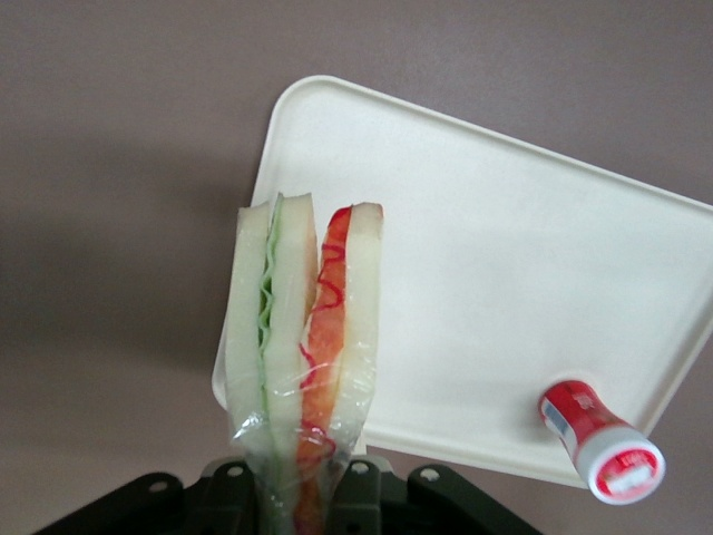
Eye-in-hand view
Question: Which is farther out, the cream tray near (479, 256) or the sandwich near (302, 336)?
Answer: cream tray

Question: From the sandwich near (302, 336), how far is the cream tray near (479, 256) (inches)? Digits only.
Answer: 9.5

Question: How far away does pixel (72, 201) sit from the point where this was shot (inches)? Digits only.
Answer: 11.9

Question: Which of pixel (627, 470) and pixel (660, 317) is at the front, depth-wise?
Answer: pixel (627, 470)

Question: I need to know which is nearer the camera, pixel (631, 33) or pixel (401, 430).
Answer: pixel (631, 33)

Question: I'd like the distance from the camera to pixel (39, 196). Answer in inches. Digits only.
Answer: 11.8

